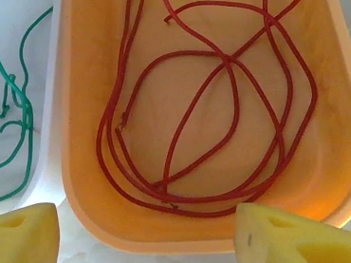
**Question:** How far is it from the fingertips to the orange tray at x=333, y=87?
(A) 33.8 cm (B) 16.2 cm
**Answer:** B

